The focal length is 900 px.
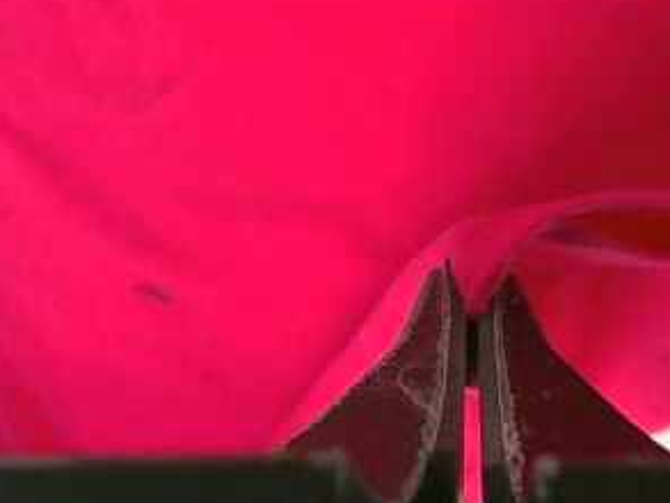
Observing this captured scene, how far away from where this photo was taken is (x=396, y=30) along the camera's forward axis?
25.4 centimetres

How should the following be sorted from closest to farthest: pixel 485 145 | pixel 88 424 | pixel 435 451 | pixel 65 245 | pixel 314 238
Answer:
pixel 435 451, pixel 485 145, pixel 314 238, pixel 65 245, pixel 88 424

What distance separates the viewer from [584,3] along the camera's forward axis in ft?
0.713

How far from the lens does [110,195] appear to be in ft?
1.192

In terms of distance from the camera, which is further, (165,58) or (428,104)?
(165,58)

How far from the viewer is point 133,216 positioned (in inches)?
14.16

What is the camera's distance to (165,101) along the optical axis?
0.323m

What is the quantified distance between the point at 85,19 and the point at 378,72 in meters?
0.125

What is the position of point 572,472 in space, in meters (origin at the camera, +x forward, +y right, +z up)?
(0.034, 0.009, -0.008)

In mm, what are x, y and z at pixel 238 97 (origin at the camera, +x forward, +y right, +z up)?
(300, -31, 51)

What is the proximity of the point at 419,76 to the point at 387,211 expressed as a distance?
0.048 m

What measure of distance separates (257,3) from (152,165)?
8.8 cm

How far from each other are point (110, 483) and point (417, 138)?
236mm

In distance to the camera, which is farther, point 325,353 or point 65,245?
point 65,245

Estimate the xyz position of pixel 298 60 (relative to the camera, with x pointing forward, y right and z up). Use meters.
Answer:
(0.279, -0.011, 0.059)

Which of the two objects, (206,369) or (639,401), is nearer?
(639,401)

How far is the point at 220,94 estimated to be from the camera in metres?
0.306

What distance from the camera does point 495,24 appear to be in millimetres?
235

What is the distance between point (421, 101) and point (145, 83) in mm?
114

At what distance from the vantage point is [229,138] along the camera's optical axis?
0.312m

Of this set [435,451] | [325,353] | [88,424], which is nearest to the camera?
[435,451]

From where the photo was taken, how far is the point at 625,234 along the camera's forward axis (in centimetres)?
22.5

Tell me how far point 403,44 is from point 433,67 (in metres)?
0.011
